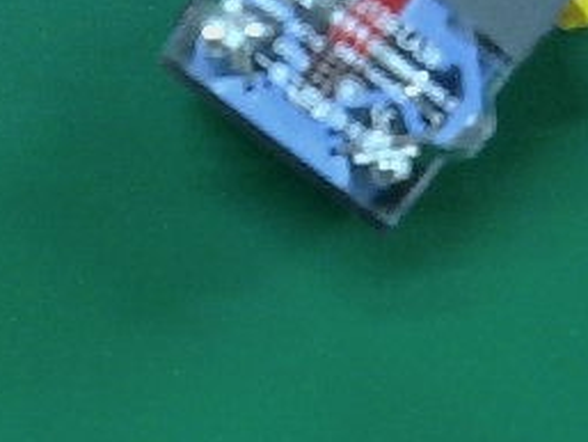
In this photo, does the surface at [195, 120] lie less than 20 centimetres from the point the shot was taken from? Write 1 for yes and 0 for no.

1

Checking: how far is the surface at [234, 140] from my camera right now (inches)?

I'd estimate 5.6 inches.

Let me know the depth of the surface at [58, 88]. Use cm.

That's 14.0 centimetres.

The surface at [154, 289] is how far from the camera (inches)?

The camera is 5.6 inches from the surface at [154, 289].

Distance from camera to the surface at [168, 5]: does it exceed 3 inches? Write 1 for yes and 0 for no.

1

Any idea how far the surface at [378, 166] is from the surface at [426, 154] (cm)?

Around 0.7 centimetres, point to point.

